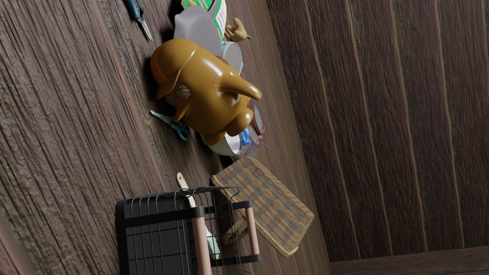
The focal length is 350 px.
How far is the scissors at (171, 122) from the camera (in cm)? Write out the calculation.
Opposite edges: (151, 110), (187, 140)
Real span across the line of sight ≈ 9.0 cm
Span in pixels = √((187 − 151)² + (140 − 110)²) = 47 px
Distance = focal length × real span / span in pixels = 350 × 9.0 / 47 = 67.0 cm
